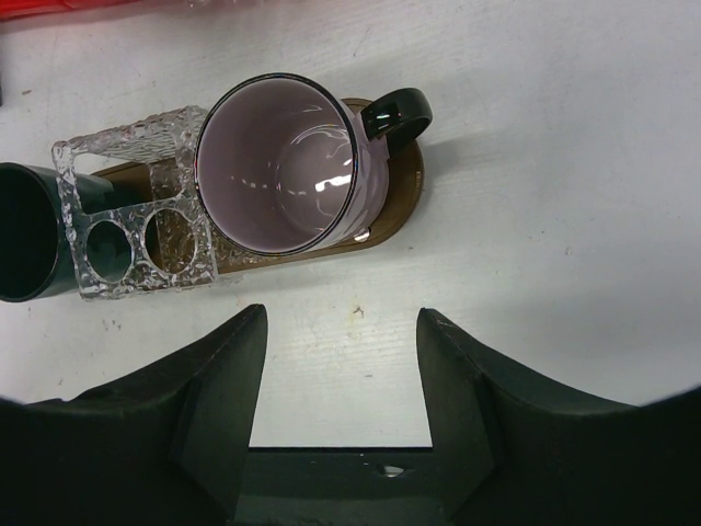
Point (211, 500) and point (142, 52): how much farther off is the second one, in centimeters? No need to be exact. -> 27
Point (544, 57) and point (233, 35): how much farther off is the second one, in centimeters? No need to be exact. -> 6
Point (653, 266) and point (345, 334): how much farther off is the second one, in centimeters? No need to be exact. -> 7
